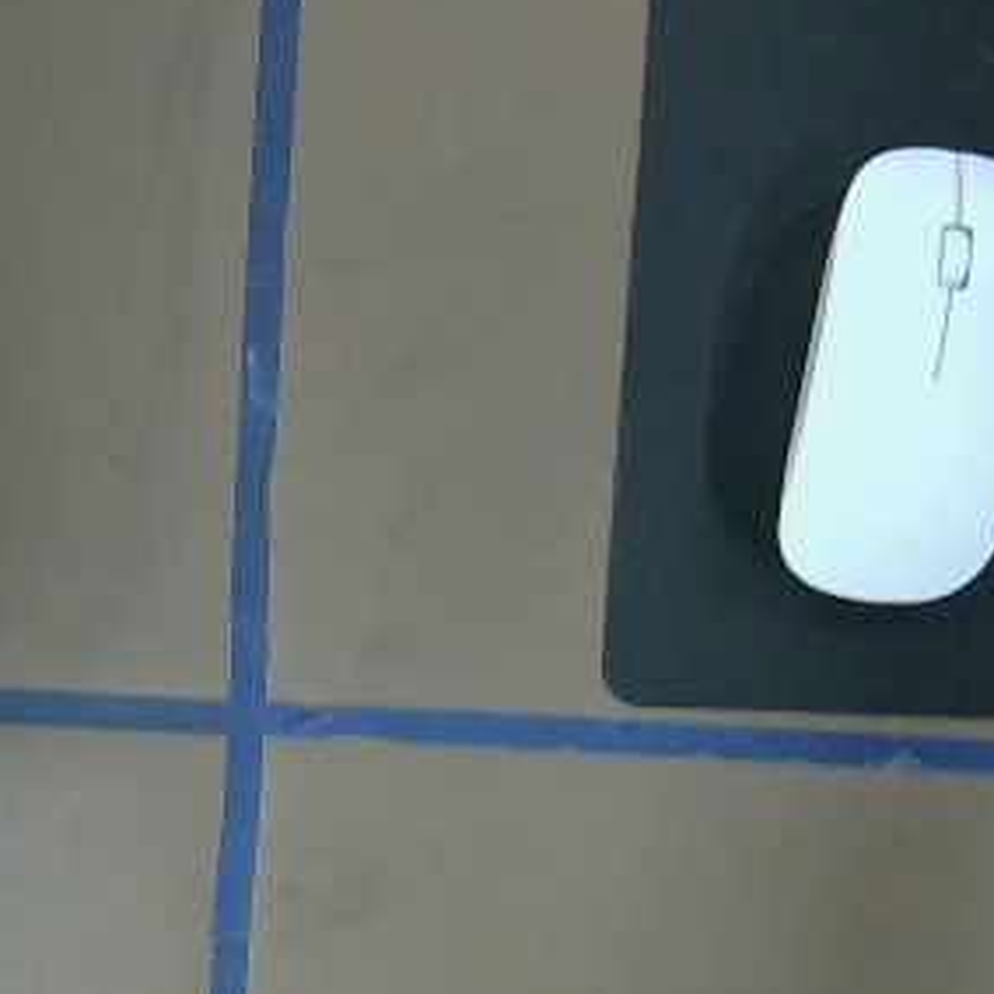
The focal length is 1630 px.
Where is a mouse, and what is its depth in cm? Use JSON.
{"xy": [943, 267], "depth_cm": 39.4}
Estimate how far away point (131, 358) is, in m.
0.419
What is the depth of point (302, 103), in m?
0.408
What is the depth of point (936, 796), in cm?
44.0
